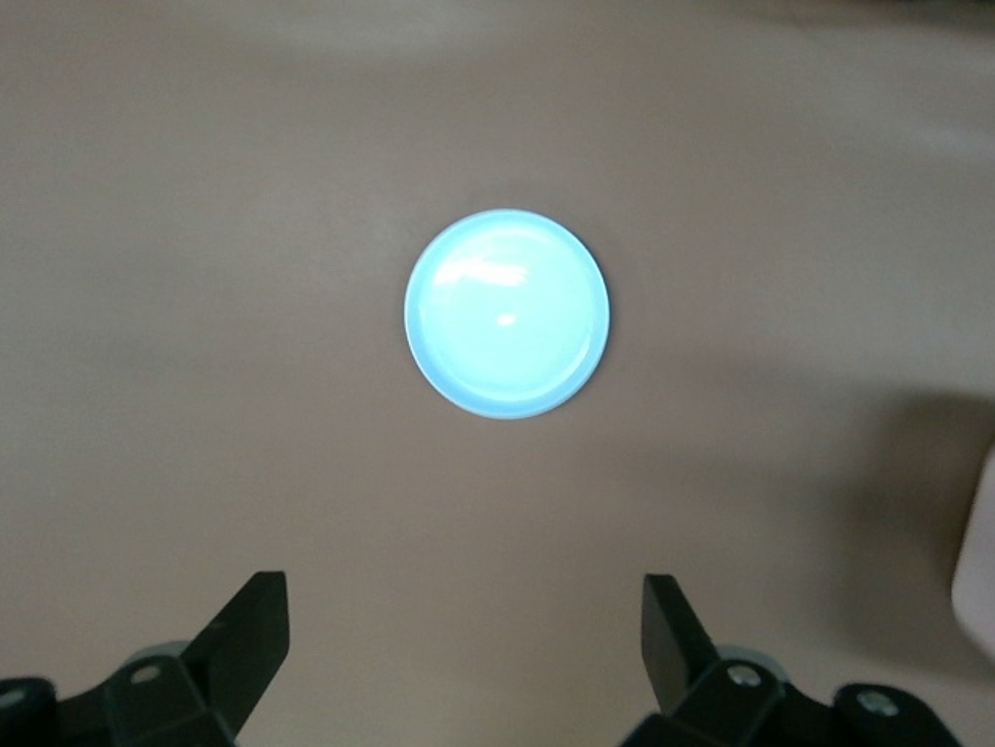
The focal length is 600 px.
At what distance from the camera does the round light-blue plate near [507, 313] appear? Use centimetres. Leave out the unit.
55.6
side-to-side offset of the round light-blue plate near [507, 313] from fingertips
Use centimetres.
1.4 right
Seen from my wrist camera, is the round light-blue plate near [507, 313] above or below my line, and how far? Use centimetres.
8.9 up
